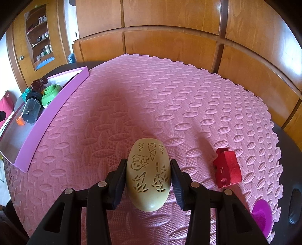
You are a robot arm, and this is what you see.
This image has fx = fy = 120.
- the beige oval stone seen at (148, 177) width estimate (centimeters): 4.0
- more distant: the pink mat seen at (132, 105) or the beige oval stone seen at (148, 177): pink mat
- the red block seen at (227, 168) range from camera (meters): 0.091
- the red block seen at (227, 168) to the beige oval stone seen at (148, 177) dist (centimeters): 7.8
